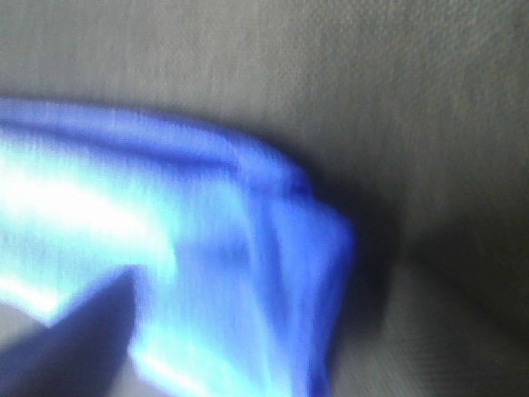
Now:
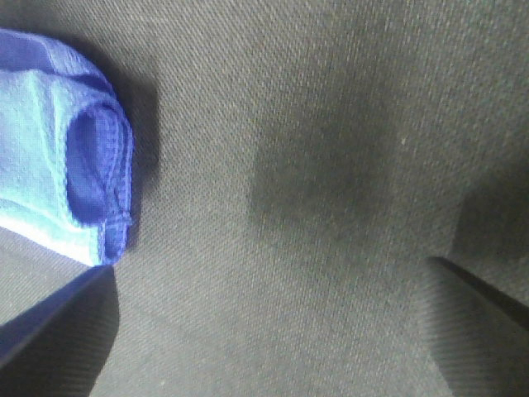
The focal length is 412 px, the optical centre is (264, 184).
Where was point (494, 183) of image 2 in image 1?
out of view
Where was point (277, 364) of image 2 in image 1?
out of view
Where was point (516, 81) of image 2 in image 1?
out of view
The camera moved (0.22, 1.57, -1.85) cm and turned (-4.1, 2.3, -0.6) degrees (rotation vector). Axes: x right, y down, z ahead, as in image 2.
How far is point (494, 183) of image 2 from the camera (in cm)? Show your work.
Same point in image 1: out of view, so can't triangulate
Depth ≈ 12.7 cm
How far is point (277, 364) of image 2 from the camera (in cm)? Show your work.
Same point in image 1: out of view, so can't triangulate
Depth ≈ 17.3 cm
